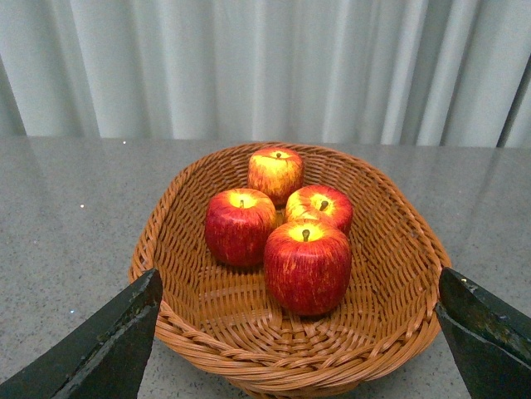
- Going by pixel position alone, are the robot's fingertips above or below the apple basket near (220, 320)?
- In the image, the robot's fingertips are above the apple basket near (220, 320).
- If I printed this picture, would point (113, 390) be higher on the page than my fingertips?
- No.
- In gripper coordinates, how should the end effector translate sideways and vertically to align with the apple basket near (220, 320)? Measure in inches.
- Shift 1.7 inches left and 5.5 inches down.
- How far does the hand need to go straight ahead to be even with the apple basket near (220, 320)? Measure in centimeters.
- I'd say 10.3 centimeters.
